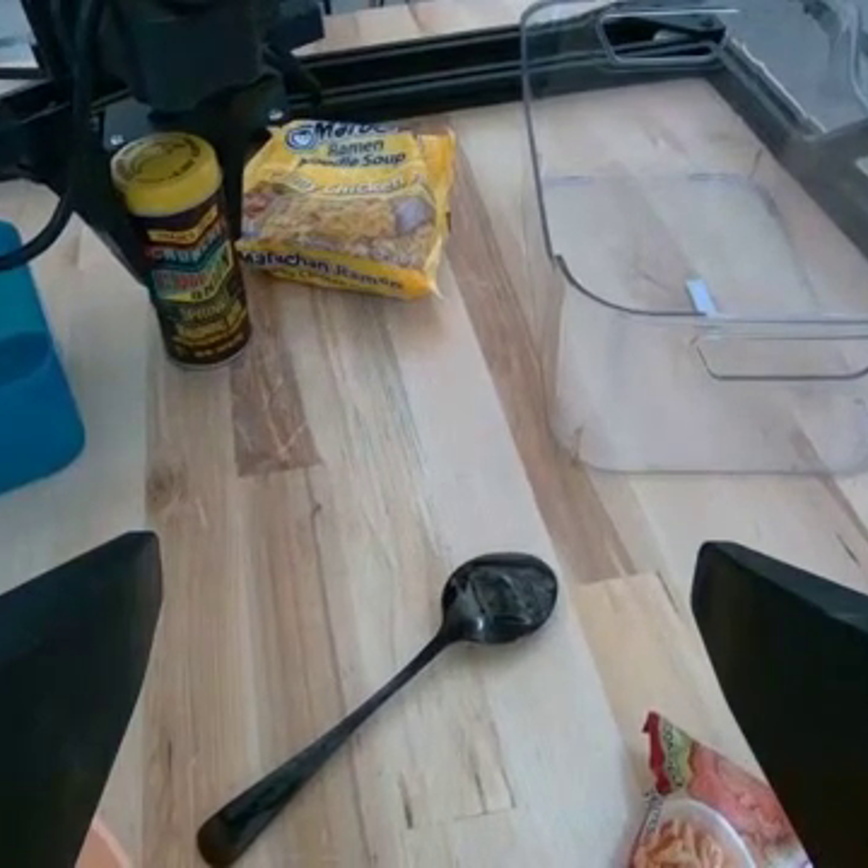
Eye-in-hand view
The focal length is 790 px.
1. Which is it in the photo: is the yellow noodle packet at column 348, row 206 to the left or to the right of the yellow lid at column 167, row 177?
right
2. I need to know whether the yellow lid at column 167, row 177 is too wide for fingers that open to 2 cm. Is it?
yes
